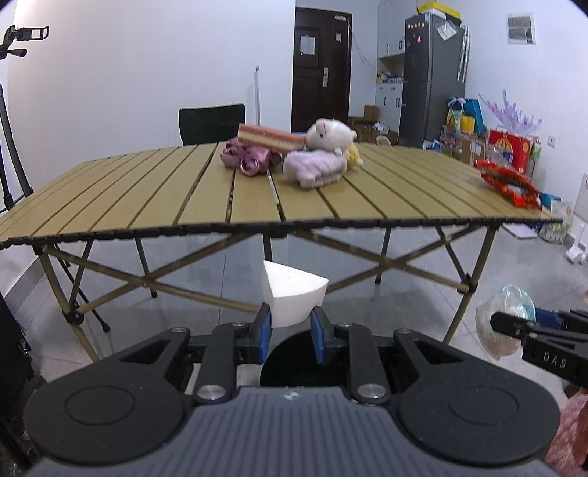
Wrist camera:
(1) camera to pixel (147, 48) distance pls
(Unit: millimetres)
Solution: 1366 mm.
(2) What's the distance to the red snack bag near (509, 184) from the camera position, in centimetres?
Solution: 42.7 cm.
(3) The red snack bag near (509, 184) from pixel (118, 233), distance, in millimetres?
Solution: 676 mm.
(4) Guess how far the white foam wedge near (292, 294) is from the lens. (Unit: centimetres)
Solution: 14.0 cm.
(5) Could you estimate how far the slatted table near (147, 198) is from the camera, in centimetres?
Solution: 35.2 cm.
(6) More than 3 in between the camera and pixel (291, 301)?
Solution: Yes.
